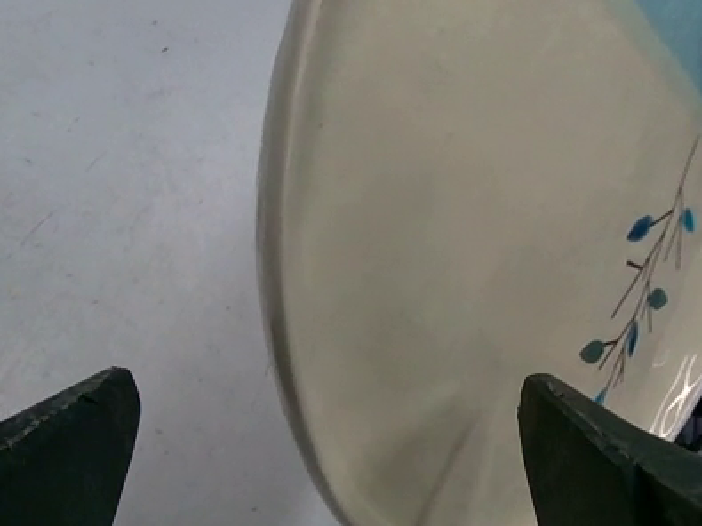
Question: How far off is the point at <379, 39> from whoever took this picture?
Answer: roughly 4.6 inches

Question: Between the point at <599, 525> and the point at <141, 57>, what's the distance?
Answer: roughly 15.8 inches

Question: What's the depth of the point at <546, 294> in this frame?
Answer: roughly 6.6 inches

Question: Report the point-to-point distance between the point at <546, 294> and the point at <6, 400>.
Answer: roughly 9.3 inches

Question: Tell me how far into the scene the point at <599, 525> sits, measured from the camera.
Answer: roughly 3.8 inches

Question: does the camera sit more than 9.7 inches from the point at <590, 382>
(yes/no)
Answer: no

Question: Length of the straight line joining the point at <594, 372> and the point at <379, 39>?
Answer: roughly 4.5 inches

